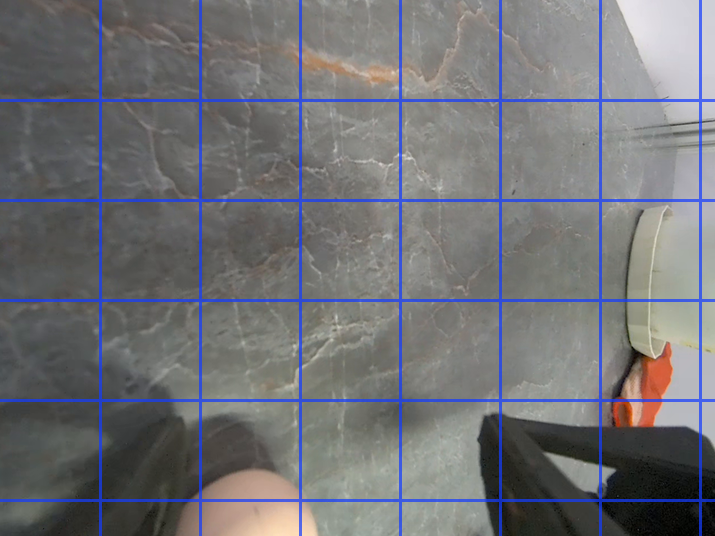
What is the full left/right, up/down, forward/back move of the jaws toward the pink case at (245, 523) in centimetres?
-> 1.8 centimeters left, then 1.3 centimeters down, then 1.0 centimeters back
